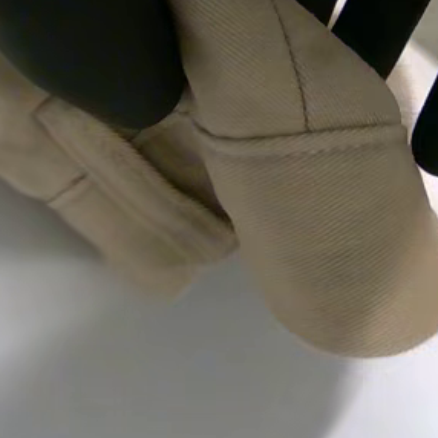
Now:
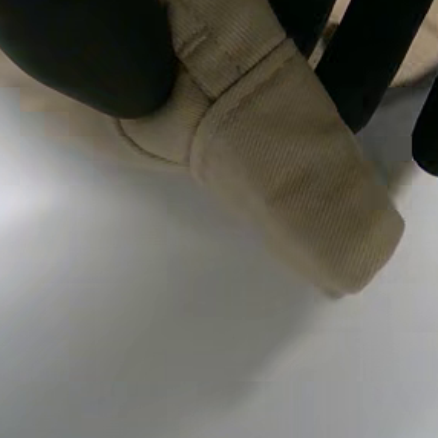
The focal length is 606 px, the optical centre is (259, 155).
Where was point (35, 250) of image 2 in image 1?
out of view
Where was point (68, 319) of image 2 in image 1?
out of view
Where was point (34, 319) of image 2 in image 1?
out of view
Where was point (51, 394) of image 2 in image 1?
out of view
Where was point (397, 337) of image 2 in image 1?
out of view
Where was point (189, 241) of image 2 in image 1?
out of view
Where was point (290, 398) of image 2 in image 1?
out of view
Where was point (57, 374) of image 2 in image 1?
out of view
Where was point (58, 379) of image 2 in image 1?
out of view
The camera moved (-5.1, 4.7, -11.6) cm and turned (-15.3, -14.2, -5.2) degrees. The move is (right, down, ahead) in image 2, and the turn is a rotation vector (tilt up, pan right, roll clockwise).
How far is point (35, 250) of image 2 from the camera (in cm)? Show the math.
Match in image 1: out of view, so can't triangulate
Depth ≈ 19.3 cm
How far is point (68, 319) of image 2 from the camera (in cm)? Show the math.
Match in image 1: out of view, so can't triangulate
Depth ≈ 19.0 cm
